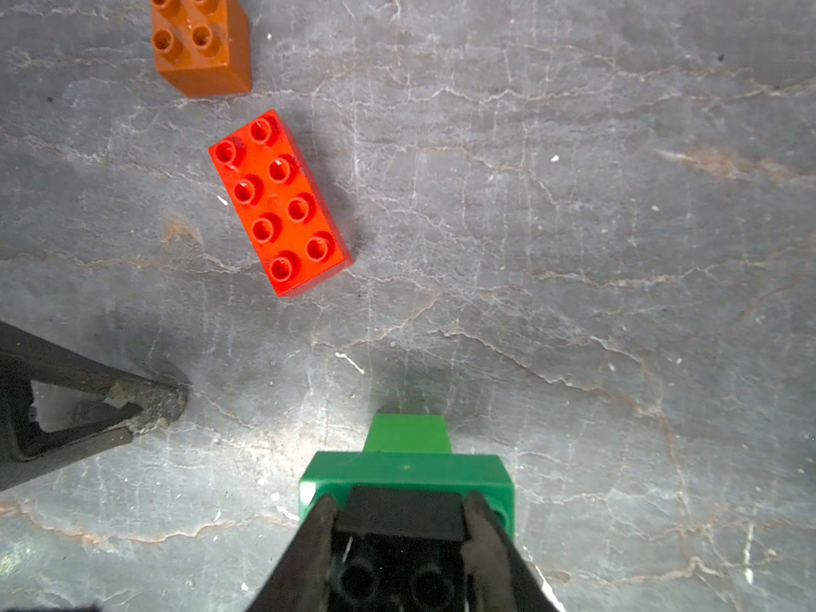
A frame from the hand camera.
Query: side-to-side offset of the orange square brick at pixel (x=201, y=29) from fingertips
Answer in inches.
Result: Left 3 in.
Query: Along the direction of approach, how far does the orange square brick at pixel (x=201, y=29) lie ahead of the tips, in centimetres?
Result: Approximately 11 cm.
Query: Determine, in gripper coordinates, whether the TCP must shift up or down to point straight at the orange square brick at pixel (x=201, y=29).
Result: Up.
